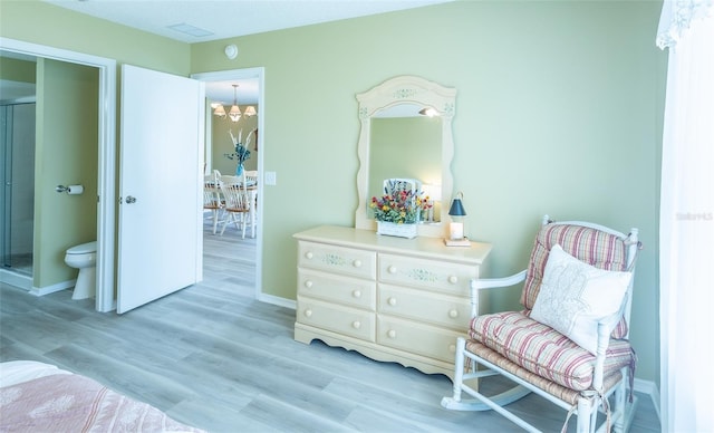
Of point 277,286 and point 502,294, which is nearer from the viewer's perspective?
point 502,294

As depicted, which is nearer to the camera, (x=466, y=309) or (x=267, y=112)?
(x=466, y=309)

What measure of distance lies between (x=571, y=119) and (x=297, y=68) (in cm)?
216

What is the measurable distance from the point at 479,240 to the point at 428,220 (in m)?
0.38

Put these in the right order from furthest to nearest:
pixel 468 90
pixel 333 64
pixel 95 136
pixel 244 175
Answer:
1. pixel 244 175
2. pixel 95 136
3. pixel 333 64
4. pixel 468 90

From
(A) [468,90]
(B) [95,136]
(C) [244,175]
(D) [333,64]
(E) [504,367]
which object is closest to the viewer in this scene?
(E) [504,367]

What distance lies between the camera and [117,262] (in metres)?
3.66

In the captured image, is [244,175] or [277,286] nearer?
[277,286]

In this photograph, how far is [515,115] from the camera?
2.74 metres

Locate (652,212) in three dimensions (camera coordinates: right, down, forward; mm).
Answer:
(1667, -22, 2393)

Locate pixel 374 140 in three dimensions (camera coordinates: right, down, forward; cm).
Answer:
(13, -59, 325)

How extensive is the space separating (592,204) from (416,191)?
111 cm

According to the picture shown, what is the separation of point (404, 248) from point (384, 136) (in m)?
0.99

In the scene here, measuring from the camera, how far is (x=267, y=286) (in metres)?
3.88

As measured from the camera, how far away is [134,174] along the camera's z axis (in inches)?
138

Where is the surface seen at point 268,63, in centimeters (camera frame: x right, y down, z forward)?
(-78, -134, 370)

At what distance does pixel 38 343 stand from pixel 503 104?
355 cm

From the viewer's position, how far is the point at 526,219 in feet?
9.02

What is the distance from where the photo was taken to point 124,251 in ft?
11.4

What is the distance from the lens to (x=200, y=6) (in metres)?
3.12

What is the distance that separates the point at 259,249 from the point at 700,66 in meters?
3.31

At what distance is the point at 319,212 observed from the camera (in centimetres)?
354

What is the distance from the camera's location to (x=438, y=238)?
2.99 m
